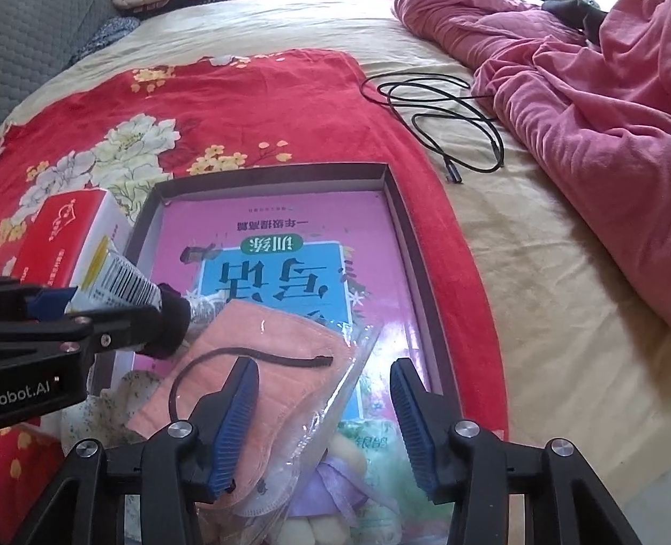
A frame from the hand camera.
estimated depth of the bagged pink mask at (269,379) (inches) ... 5
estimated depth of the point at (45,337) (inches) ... 3
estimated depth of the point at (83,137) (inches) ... 16
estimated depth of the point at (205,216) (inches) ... 11
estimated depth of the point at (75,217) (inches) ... 7
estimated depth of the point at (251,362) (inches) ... 4
